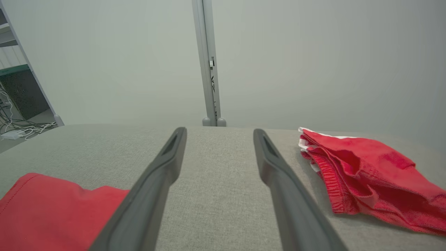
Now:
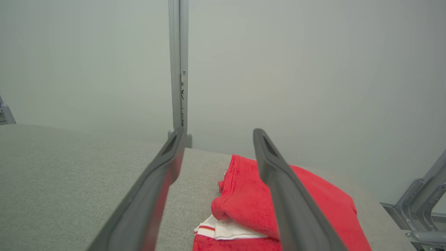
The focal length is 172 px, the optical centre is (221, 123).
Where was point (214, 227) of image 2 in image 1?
hidden
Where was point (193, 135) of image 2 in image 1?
[227, 120]
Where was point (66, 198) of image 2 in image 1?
[127, 171]
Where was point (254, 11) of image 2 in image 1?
out of view
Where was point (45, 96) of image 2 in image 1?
[90, 102]
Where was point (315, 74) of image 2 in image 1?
[352, 35]
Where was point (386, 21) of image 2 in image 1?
out of view
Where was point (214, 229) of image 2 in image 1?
hidden
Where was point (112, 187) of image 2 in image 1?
hidden
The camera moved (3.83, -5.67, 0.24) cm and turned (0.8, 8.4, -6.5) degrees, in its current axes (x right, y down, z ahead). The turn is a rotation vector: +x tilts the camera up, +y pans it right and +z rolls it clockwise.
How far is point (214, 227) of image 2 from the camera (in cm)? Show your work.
Same point in image 1: hidden, so can't triangulate
Estimated depth ≈ 23.8 cm
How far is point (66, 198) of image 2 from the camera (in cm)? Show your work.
Same point in image 1: (127, 171)
Lens distortion: too large to triangulate
Estimated depth ≈ 27.3 cm
